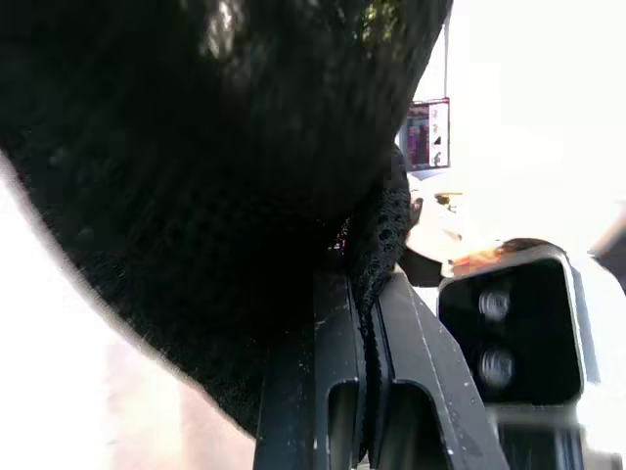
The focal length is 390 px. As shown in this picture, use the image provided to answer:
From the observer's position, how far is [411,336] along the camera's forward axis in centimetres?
6.5

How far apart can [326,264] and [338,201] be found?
13 mm

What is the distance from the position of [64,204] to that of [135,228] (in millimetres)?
15

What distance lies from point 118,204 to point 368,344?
5.3cm

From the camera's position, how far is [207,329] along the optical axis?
0.269ft

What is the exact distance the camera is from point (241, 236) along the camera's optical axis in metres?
0.078

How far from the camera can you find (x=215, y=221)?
0.075 meters

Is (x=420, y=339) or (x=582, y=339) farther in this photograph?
(x=582, y=339)

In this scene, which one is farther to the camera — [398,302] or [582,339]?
[582,339]

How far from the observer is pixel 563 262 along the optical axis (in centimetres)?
10.7

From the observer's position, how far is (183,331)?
0.265 feet

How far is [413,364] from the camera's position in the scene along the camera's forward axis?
2.39 inches

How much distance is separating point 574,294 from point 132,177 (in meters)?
0.115

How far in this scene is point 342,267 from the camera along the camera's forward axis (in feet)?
0.251

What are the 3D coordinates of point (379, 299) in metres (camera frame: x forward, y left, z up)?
(0.070, -0.012, -0.011)

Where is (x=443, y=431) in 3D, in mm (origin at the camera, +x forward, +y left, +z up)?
(54, -18, -27)

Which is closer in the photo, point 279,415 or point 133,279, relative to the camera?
point 279,415

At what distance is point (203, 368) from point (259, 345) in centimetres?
1.3

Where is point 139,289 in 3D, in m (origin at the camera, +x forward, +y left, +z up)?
(0.077, 0.035, -0.011)

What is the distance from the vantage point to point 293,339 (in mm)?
64
